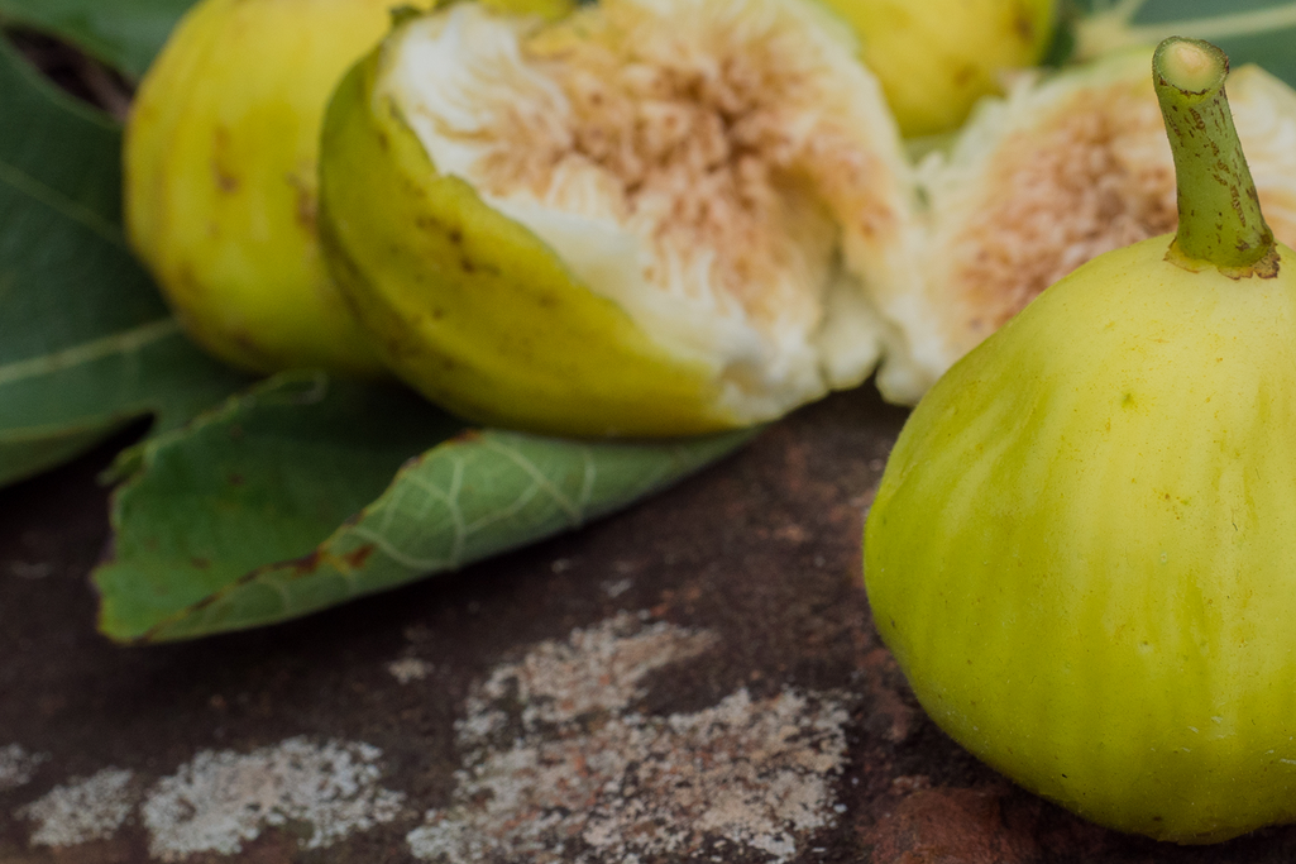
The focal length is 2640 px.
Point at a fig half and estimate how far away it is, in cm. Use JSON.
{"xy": [622, 210], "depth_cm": 24.9}
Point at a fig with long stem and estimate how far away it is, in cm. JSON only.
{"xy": [1195, 531], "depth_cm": 18.7}
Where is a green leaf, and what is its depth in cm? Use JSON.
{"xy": [342, 506], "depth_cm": 25.2}
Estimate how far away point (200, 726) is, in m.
0.240
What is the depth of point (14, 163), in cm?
28.1
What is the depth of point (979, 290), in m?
0.255
